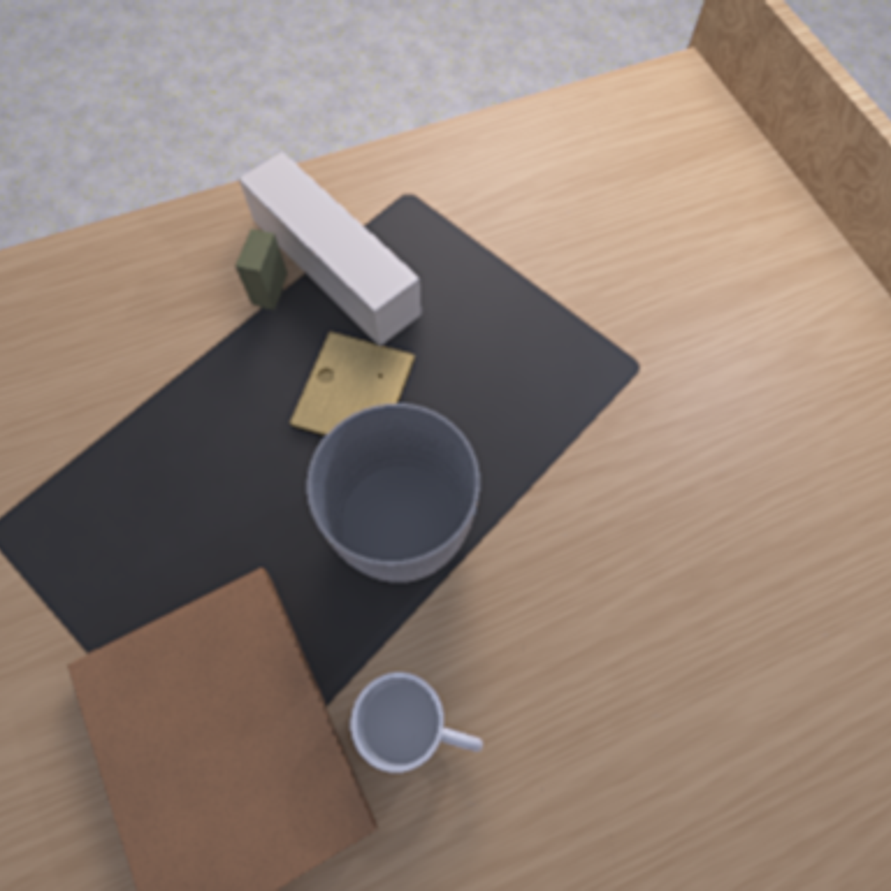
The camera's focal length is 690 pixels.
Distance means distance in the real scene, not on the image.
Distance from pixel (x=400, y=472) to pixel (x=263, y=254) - 26.3 cm
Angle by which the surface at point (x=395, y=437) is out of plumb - 5 deg
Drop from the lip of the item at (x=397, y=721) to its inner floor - 5.9 cm
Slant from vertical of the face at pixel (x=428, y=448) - 7 deg
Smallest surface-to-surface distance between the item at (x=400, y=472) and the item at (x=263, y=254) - 21.3 cm
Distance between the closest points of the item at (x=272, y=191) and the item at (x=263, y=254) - 1.6 cm
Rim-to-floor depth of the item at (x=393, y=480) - 11.1 cm
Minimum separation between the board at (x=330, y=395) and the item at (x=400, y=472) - 1.5 cm
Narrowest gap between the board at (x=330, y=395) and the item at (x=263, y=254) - 7.3 cm
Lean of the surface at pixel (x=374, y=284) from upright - 90 deg
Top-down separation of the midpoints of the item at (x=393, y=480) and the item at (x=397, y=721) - 18.1 cm
